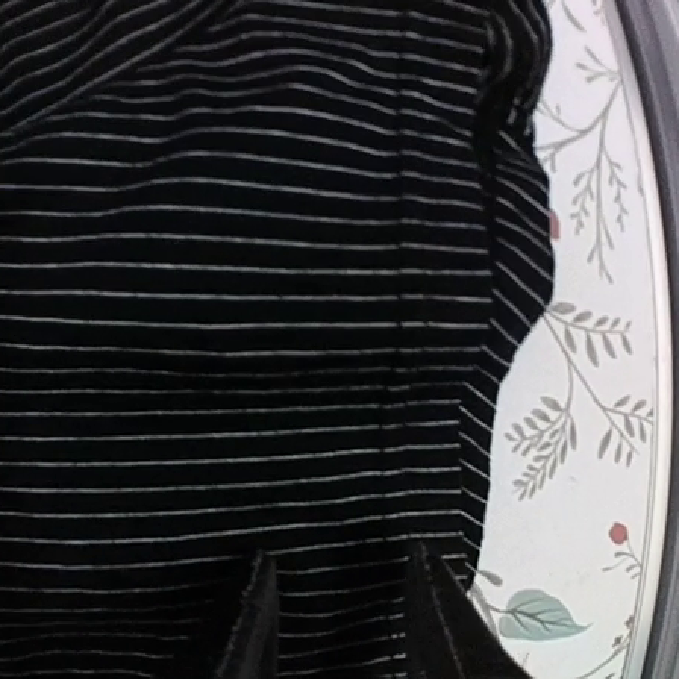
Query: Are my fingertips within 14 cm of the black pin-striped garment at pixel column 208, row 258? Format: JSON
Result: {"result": true}
